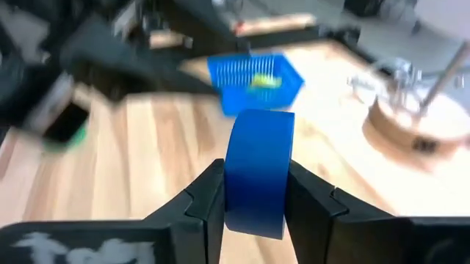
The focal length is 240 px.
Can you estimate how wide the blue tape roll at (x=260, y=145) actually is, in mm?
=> 24 mm
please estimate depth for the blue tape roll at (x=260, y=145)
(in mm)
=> 96 mm
